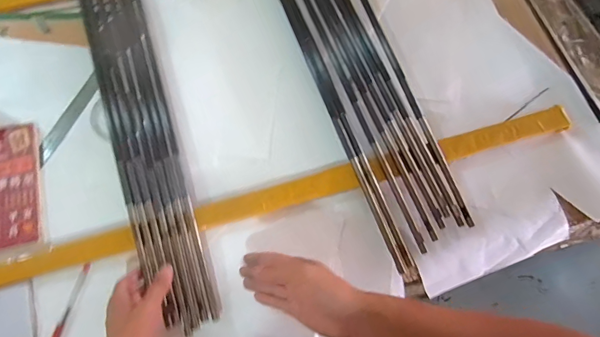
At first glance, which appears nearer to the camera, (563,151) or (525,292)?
(563,151)

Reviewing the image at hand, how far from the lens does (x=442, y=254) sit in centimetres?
56.9

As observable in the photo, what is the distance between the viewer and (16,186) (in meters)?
0.548

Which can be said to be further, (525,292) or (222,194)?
(525,292)

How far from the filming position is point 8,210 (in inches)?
21.01

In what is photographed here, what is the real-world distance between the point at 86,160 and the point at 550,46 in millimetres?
795

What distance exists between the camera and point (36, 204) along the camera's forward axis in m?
0.545

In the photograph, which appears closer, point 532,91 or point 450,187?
point 450,187

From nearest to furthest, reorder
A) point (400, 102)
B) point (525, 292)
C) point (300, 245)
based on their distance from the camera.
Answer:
point (300, 245) < point (400, 102) < point (525, 292)

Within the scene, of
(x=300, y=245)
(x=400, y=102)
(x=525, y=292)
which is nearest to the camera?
(x=300, y=245)

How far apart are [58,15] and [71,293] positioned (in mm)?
501

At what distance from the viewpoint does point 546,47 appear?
701 millimetres

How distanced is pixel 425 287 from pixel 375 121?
0.257 metres

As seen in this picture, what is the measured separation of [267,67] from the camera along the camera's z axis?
64.6 centimetres

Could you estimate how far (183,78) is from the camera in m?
0.627

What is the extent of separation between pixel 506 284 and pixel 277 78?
1.303m

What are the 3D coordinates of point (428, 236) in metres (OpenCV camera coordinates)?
(0.179, 0.098, 0.555)

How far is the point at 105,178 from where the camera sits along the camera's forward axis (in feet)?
1.900

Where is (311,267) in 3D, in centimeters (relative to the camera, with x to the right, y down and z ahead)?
(1.1, 11.3, 42.6)

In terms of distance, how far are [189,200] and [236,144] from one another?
120 millimetres

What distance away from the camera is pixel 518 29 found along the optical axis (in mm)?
713

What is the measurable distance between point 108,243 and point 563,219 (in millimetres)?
679

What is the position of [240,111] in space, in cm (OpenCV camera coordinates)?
(-10.1, -9.4, 62.4)
